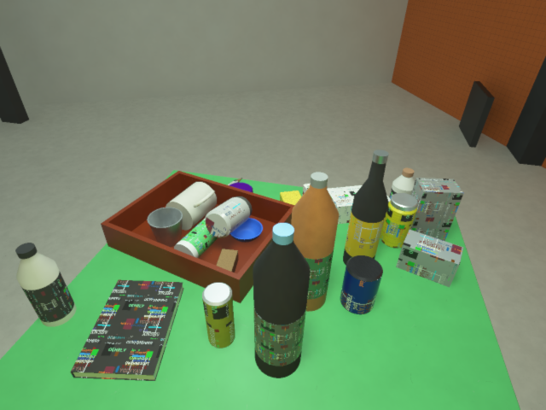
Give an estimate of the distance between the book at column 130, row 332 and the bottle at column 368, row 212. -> It comes to 54.0 centimetres.
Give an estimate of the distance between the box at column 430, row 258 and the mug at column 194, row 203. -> It comes to 60.0 centimetres.
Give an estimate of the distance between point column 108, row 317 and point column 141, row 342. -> It comes to 10.1 centimetres.
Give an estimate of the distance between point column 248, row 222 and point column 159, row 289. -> It comes to 30.2 centimetres.
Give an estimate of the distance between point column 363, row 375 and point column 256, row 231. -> It comes to 44.6 centimetres.
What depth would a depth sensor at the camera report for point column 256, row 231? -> Approximately 95.9 centimetres.
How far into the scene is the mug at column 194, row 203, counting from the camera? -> 94.2 centimetres or so.
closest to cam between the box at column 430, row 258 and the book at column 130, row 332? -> Should be the book.
